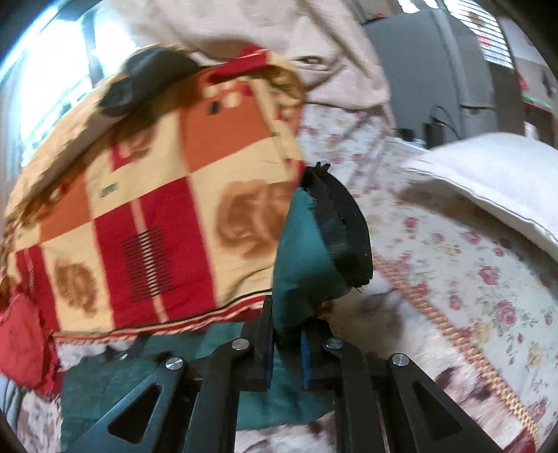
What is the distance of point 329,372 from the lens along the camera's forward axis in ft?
0.21

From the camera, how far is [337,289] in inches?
2.75

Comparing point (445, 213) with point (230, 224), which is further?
point (230, 224)

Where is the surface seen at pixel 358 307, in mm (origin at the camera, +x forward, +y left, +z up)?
(231, -90, -70)

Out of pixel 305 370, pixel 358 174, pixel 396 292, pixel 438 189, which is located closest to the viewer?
pixel 305 370

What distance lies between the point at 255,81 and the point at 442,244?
414mm

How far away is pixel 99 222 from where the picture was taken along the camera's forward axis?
1.129 feet

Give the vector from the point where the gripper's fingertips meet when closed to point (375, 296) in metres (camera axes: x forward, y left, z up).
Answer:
(0.101, -0.109, -0.022)

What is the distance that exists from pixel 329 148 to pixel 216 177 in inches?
8.94

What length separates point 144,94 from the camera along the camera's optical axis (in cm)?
28.3

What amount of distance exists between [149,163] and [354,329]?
1.454 feet

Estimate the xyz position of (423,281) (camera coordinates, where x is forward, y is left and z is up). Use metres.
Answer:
(0.212, -0.168, -0.041)

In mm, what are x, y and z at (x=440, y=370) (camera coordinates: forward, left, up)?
(135, -149, -117)

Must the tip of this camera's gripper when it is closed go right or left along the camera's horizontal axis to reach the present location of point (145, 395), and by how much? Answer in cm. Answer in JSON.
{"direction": "left", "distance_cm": 4.5}

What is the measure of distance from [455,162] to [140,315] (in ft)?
1.95

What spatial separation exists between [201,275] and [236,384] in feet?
1.10

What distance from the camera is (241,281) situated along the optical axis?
14.40 inches

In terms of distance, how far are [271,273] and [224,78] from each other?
38.6 cm

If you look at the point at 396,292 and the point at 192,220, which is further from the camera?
the point at 192,220

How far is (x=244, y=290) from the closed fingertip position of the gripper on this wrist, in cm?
24.8

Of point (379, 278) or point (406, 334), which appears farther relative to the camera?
point (379, 278)

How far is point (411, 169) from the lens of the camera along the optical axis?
0.778 ft

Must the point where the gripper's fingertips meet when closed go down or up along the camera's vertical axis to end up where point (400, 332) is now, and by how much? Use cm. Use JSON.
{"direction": "down", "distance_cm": 5.2}

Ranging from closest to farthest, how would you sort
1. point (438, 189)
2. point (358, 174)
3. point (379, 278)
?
point (379, 278) → point (438, 189) → point (358, 174)

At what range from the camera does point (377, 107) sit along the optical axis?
41.0cm

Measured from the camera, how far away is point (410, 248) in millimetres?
255

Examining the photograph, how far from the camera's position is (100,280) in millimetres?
356
